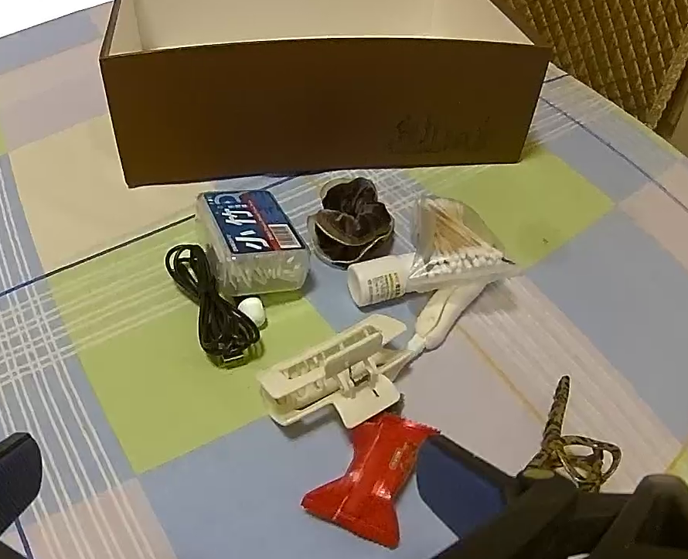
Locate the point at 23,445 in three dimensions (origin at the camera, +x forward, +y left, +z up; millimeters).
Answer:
(107, 68, -36)

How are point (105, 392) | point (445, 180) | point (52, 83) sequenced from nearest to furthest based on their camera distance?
point (105, 392), point (445, 180), point (52, 83)

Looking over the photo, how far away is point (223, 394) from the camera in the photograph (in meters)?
0.331

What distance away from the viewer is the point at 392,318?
1.123 ft

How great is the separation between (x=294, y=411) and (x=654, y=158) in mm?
471

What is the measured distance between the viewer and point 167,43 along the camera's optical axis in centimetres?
59.4

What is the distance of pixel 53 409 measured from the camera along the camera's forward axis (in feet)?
1.016

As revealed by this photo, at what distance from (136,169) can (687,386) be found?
0.450m

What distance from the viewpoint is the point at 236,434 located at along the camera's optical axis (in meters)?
0.315

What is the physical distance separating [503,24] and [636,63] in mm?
617

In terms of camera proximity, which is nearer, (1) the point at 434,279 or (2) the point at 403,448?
(2) the point at 403,448

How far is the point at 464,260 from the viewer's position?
1.229 ft

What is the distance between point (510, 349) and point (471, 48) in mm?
219

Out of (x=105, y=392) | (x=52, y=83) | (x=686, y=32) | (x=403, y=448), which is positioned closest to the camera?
(x=403, y=448)

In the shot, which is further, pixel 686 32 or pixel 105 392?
pixel 686 32

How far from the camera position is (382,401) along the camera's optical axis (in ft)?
1.010

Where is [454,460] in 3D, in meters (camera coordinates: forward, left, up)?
(0.114, -0.024, -0.036)

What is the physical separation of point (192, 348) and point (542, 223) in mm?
293

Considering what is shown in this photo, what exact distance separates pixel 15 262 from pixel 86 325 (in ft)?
0.299

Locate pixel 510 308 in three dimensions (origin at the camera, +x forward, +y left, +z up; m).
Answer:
(0.394, -0.117, -0.019)

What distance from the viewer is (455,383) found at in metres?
0.349

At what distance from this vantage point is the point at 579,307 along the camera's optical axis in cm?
39.9

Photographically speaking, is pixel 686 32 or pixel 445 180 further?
pixel 686 32
